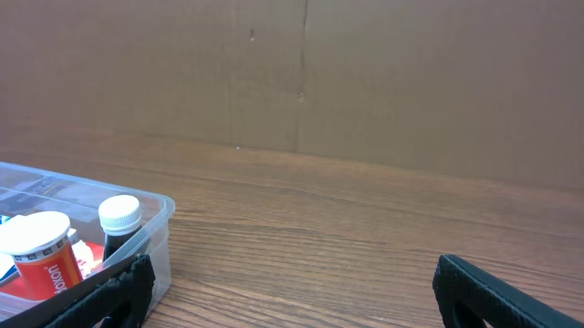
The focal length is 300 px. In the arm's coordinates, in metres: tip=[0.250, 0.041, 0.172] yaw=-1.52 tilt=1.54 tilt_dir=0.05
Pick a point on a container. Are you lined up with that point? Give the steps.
Container: at (37, 190)
Going straight down, the gripper lands: below the image
Offset right in the image ≈ -0.275 m
Offset up in the image ≈ 0.208 m
Image right, in the arm's axes = (cos(yaw), sin(yaw)) = (cos(-1.52), sin(-1.52)) = (0.051, -0.999)
Image up, in the arm's axes = (-sin(yaw), cos(yaw)) = (0.999, 0.051)
Move = offset right × image right + offset up × image up = -0.275 × (0.051, -0.999) + 0.208 × (0.999, 0.051) = (0.194, 0.285) m
Goal = tip + move = (0.250, 0.041) + (0.194, 0.285) = (0.444, 0.326) m
Length of the move = √(0.194² + 0.285²) = 0.345 m
Lined up (within 0.02 m)? 0.345 ≥ 0.02, so no
